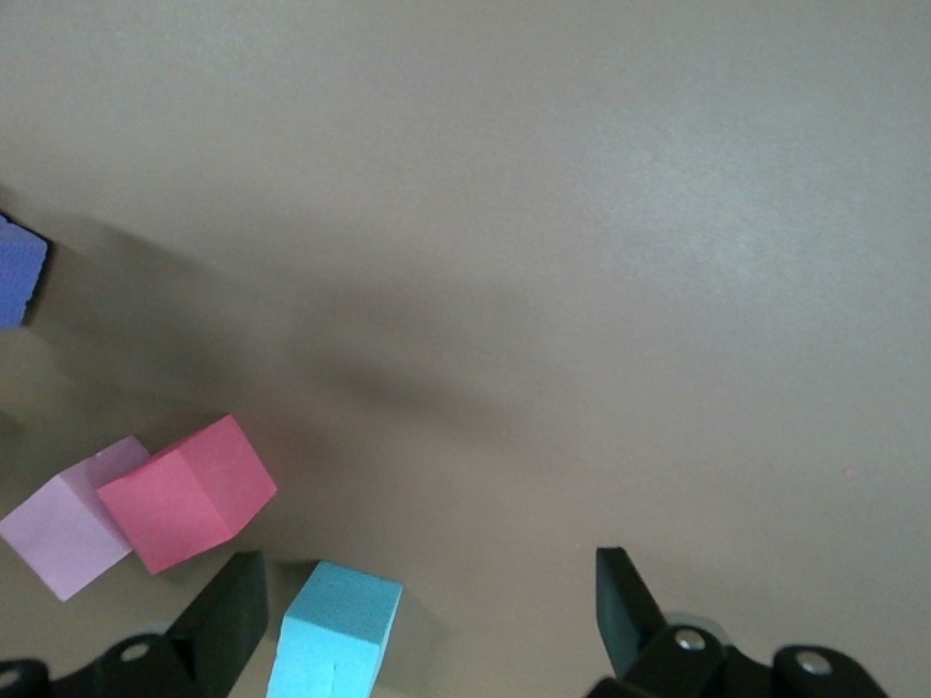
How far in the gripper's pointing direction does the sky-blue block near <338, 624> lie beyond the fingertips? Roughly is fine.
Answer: 15 centimeters.
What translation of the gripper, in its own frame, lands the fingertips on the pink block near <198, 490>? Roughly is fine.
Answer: 14 centimeters left, then 3 centimeters down, then 14 centimeters forward.
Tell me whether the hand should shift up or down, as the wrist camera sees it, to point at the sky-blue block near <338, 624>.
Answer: Down.
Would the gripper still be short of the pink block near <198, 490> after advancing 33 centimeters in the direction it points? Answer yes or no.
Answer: No.
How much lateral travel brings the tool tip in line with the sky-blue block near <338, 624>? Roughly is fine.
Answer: 6 centimeters left.
